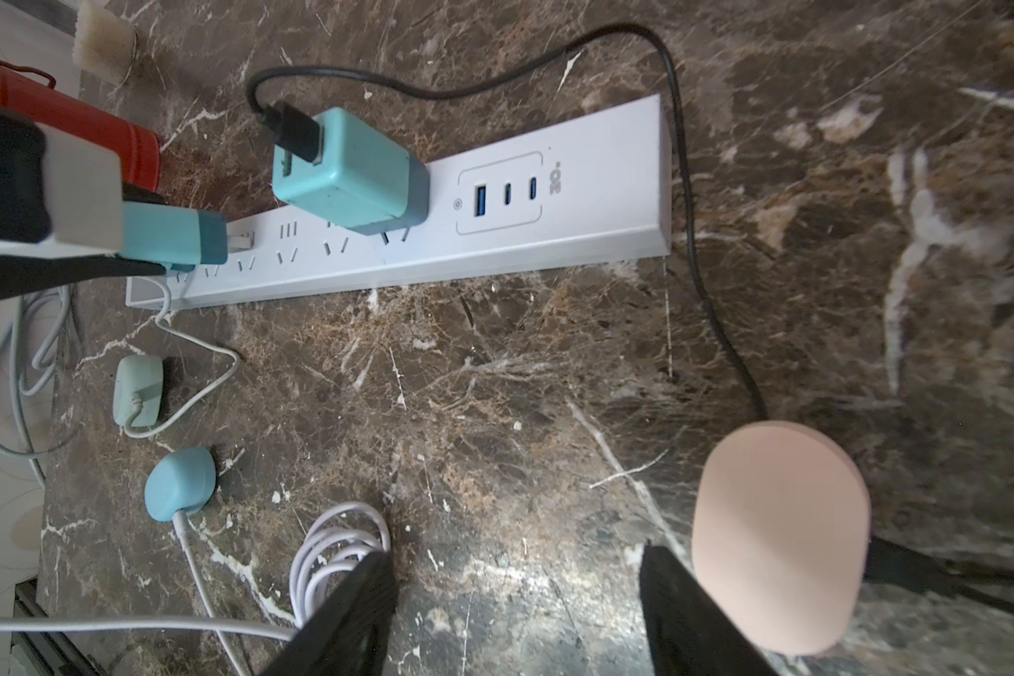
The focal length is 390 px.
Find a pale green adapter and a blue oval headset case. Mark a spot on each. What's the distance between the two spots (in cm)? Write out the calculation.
Pale green adapter: pixel (137, 391), depth: about 32.9 cm
Blue oval headset case: pixel (178, 481), depth: about 28.2 cm
Offset in the image plane: about 9.4 cm
Depth offset = 32.9 - 28.2 = 4.7 cm
Total distance = sqrt(offset in the image plane^2 + depth offset^2) = sqrt(9.4^2 + 4.7^2) = 10.5 cm
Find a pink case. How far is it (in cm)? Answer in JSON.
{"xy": [781, 540], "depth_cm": 10.8}
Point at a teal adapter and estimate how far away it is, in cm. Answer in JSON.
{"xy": [169, 240], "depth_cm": 19.8}
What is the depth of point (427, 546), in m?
0.202
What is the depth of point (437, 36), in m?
0.219
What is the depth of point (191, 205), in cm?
34.9
